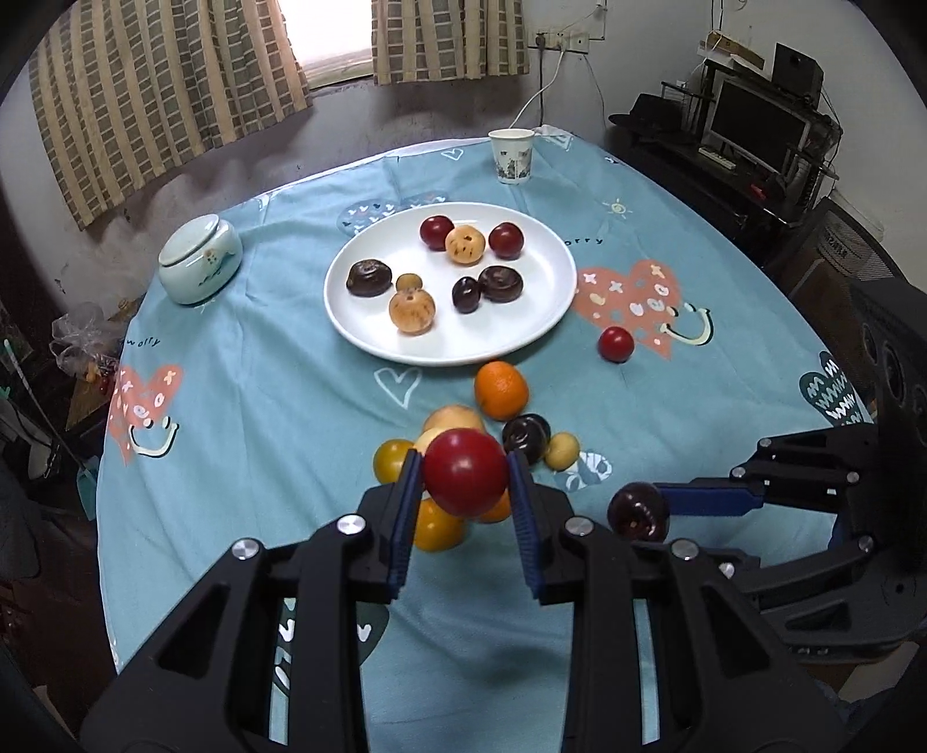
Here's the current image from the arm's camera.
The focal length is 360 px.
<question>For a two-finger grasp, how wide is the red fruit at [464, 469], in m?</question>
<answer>0.029 meters</answer>
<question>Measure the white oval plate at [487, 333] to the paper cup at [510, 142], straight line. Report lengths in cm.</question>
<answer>33.2 centimeters</answer>
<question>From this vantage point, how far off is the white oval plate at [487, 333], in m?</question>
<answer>0.322 meters</answer>
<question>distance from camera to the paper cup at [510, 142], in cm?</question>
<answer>45.0 centimeters</answer>
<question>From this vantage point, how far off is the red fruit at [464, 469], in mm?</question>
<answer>106 millimeters</answer>
